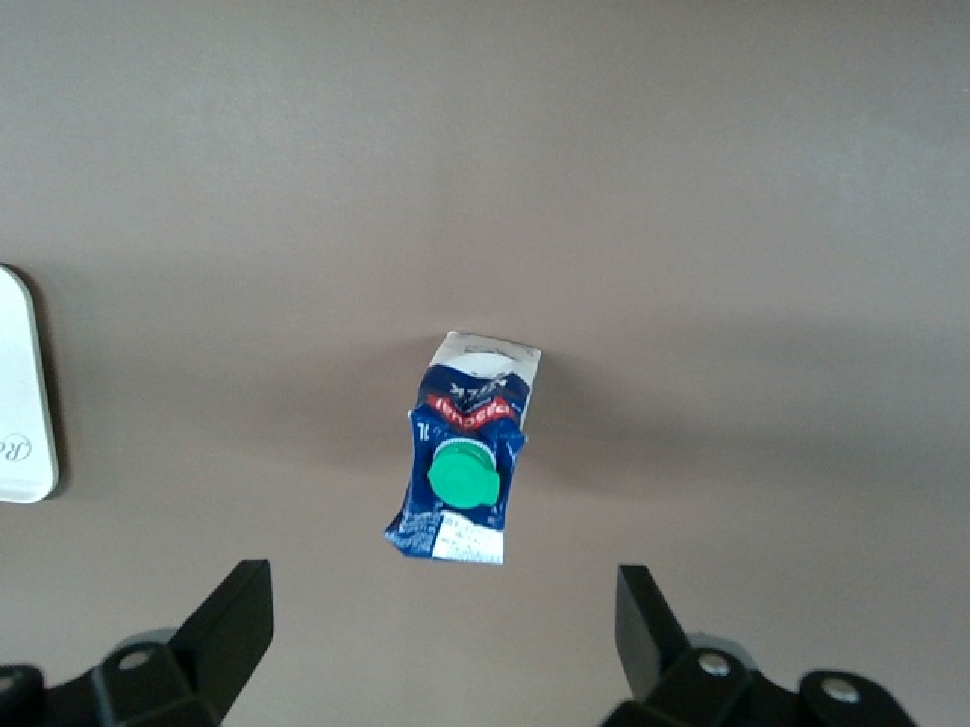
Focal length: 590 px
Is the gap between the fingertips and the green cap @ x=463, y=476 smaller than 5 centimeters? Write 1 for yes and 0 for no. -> 0
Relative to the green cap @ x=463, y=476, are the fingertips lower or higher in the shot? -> lower
